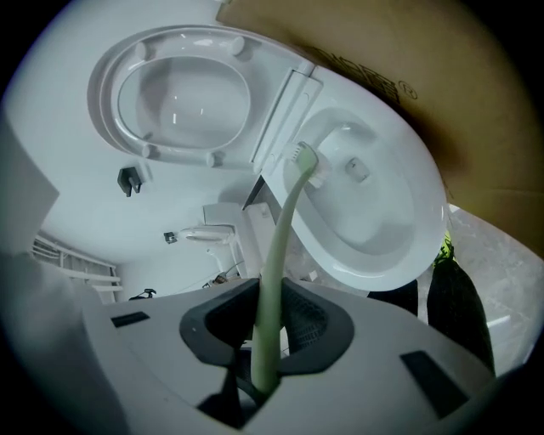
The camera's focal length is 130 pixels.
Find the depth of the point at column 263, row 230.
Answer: 1264 millimeters
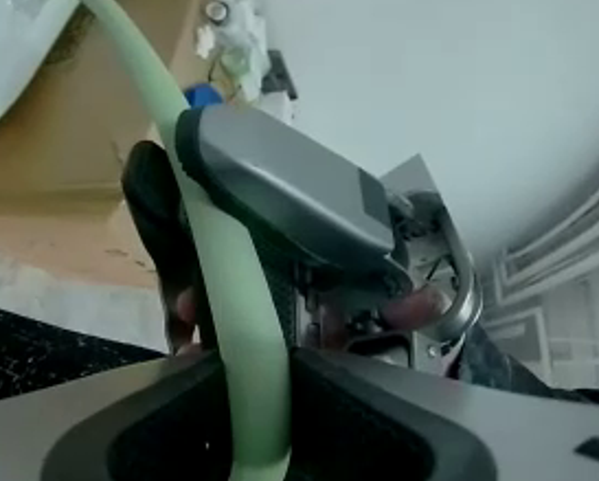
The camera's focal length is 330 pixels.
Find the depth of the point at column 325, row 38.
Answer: 990 millimeters
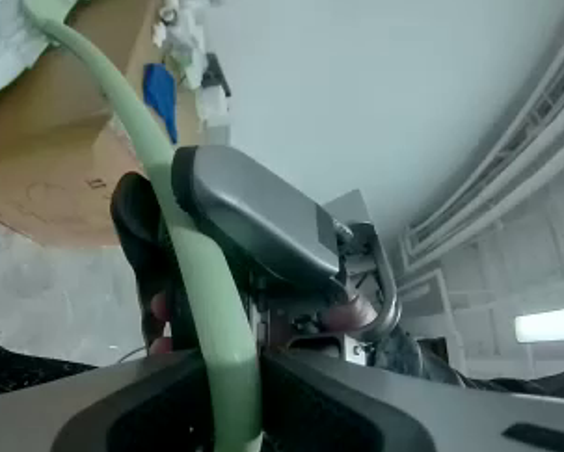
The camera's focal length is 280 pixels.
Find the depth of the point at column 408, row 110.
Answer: 1673 millimeters
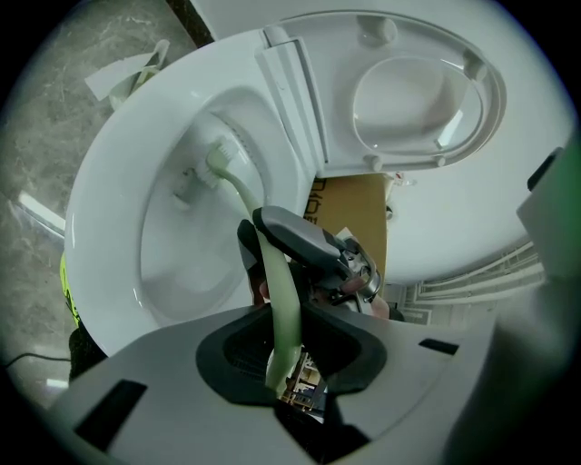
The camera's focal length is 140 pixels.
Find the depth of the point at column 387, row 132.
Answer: 274 millimeters
